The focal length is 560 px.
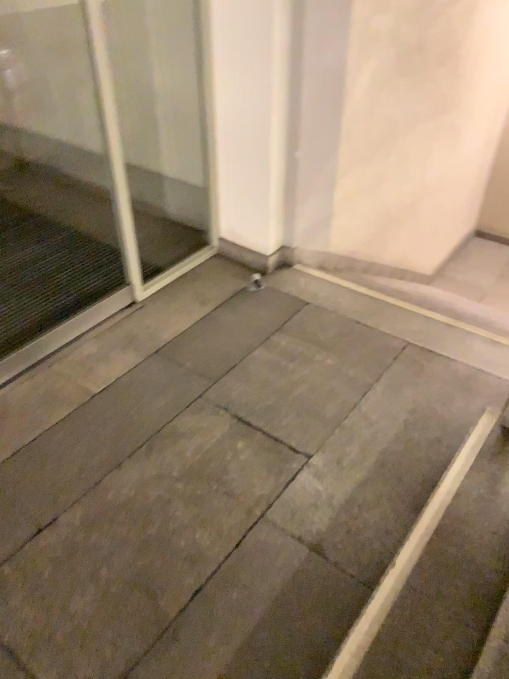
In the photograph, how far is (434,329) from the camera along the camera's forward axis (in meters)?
2.73

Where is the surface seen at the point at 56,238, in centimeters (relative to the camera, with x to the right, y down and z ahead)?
(-125, -59, 354)

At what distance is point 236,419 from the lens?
7.46 feet

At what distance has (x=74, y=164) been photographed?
4020 mm

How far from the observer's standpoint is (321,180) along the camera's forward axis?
11.2 feet

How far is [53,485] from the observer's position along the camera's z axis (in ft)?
6.60

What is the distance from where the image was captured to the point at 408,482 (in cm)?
201

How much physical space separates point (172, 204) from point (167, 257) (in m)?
0.37

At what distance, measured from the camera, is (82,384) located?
2.44 m

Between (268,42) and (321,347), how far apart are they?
1.41 m

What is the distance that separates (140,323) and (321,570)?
151 centimetres

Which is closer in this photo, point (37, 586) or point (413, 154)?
point (37, 586)

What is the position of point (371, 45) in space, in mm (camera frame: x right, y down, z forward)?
(677, -1650, 3213)

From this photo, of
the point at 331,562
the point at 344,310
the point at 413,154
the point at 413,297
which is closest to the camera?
the point at 331,562

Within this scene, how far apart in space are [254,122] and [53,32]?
180 cm

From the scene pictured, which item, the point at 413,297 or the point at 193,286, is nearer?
the point at 193,286

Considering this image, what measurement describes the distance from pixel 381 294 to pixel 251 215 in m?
0.88

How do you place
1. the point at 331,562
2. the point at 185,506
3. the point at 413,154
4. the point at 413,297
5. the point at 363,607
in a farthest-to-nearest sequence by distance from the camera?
the point at 413,154 > the point at 413,297 > the point at 185,506 > the point at 331,562 > the point at 363,607

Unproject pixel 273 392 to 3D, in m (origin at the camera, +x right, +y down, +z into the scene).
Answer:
(0.08, 0.26, 2.39)

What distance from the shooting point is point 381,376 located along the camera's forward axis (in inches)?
97.1

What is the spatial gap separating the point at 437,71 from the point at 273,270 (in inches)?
85.5

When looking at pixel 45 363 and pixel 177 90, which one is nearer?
pixel 45 363

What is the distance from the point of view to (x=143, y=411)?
7.57ft
